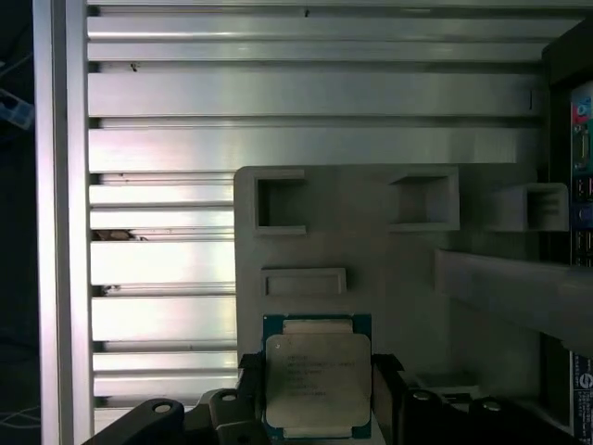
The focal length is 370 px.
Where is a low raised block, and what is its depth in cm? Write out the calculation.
Location: (305, 281)
Opposite edges: (263, 282), (346, 280)
Size in the image = sqrt((346 - 263)^2 + (282 - 280)^2) = 83 px
True size: about 5.5 cm
Depth = focal length * true size / size in the image = 370 * 5.5 / 83 = 24.5 cm
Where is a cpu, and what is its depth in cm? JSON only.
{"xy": [317, 380], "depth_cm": 14.2}
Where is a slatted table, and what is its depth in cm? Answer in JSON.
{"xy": [158, 149], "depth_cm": 25.9}
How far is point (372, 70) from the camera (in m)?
0.263
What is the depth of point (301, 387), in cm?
14.1
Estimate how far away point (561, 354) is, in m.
0.253
